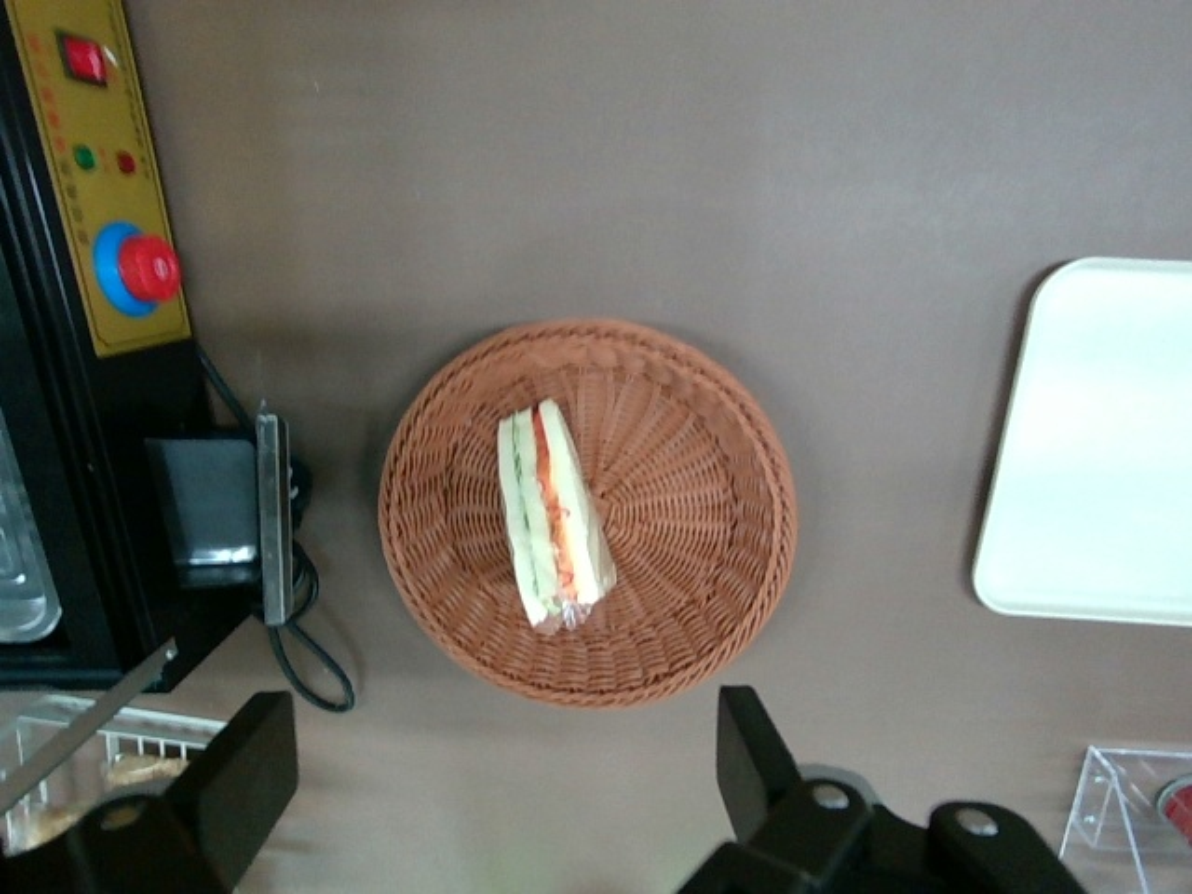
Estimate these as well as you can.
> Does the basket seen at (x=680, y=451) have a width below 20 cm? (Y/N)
N
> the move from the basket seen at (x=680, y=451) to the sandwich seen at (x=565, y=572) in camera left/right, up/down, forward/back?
left: 8.0 cm / down: 7.6 cm / back: 7.6 cm
